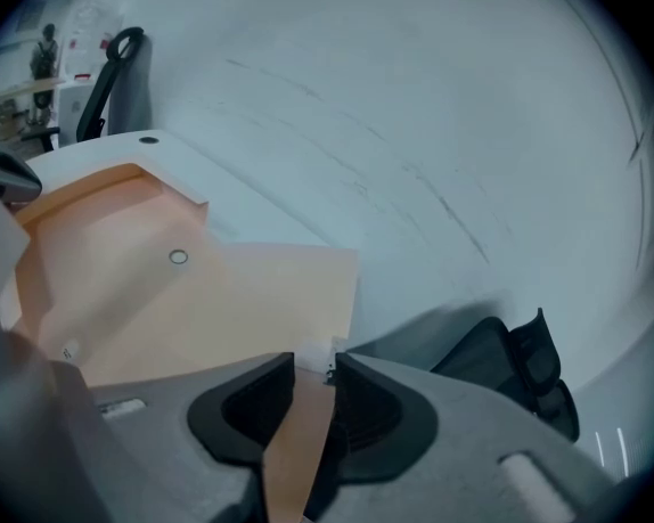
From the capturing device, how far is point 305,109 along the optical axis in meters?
0.344

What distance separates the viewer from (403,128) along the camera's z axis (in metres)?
0.330

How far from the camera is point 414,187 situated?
393mm

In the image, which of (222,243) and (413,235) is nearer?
(222,243)

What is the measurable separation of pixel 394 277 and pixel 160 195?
632 mm

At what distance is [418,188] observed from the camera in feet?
1.285

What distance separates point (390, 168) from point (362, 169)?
67 millimetres

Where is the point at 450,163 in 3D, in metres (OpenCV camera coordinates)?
(0.304, -0.239, 0.344)

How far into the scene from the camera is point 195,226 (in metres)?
0.251

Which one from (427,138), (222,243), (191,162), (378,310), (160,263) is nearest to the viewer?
(160,263)

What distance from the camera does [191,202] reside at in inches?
8.98

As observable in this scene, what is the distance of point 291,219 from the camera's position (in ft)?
1.571

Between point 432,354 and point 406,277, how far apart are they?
18.31 inches

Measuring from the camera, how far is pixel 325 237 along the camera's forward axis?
0.504 metres

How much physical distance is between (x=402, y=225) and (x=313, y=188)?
0.846ft

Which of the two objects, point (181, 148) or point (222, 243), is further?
point (181, 148)

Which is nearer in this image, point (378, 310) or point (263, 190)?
point (263, 190)

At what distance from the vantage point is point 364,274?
1.765 ft

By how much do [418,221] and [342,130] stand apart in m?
0.301

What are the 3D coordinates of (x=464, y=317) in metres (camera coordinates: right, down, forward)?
(0.518, 0.204, 0.541)

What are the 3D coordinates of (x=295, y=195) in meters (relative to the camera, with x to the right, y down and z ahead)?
(-0.086, -0.186, 0.459)

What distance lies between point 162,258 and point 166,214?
9.6cm

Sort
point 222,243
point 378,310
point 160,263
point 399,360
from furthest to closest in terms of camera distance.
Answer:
point 399,360 → point 378,310 → point 222,243 → point 160,263
